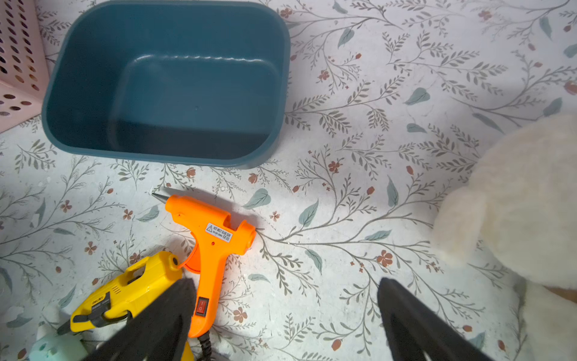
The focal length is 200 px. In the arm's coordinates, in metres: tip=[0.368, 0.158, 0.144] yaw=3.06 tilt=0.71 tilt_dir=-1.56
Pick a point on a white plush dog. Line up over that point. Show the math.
White plush dog: pixel (514, 208)
Spot straight below the gripper: (296, 257)
Error right in the picture ≈ 0.164 m
Error up in the picture ≈ 0.044 m
Picture right, in the arm's axes = (cos(yaw), sin(yaw)) = (cos(3.06), sin(3.06)) = (-0.997, 0.082)
Picture up, in the arm's axes = (-sin(yaw), cos(yaw)) = (-0.082, -0.997)
Move = error right × picture right + error up × picture up = 0.164 × (-0.997, 0.082) + 0.044 × (-0.082, -0.997) = (-0.167, -0.030) m
Goal = tip + move = (0.368, 0.158) + (-0.167, -0.030) = (0.201, 0.128) m
Length of the move = √((-0.167)² + (-0.030)²) = 0.170 m
Already lined up (within 0.02 m)? 0.170 ≥ 0.02, so no
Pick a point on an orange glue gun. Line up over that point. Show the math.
Orange glue gun: pixel (221, 242)
Spot straight below the gripper: (296, 257)
Error right in the picture ≈ -0.077 m
Error up in the picture ≈ 0.015 m
Picture right, in the arm's axes = (cos(yaw), sin(yaw)) = (cos(3.06), sin(3.06)) = (-0.997, 0.082)
Picture up, in the arm's axes = (-sin(yaw), cos(yaw)) = (-0.082, -0.997)
Move = error right × picture right + error up × picture up = -0.077 × (-0.997, 0.082) + 0.015 × (-0.082, -0.997) = (0.076, -0.021) m
Goal = tip + move = (0.368, 0.158) + (0.076, -0.021) = (0.444, 0.137) m
Length of the move = √(0.076² + (-0.021)²) = 0.079 m
Already lined up (within 0.02 m)? 0.079 ≥ 0.02, so no
